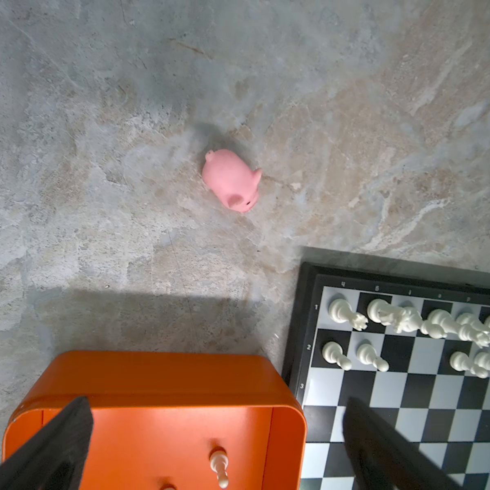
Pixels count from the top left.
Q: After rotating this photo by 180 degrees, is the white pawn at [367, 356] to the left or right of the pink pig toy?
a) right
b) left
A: b)
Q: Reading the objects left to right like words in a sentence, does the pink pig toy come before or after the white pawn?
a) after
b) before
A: b)
